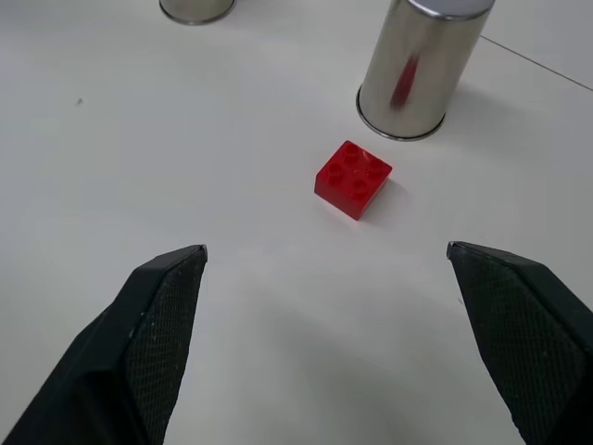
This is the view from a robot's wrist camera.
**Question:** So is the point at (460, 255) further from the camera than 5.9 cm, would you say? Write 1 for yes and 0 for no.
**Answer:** 1

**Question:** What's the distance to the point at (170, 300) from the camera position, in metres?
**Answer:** Somewhere near 0.074 m.

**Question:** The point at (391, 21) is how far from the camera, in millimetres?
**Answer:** I'd estimate 188 mm.

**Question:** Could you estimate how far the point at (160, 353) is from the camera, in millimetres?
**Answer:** Estimated at 69 mm.

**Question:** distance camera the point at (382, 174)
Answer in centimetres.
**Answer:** The depth is 20.2 cm.

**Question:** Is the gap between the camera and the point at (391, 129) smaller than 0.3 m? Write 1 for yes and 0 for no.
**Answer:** 1

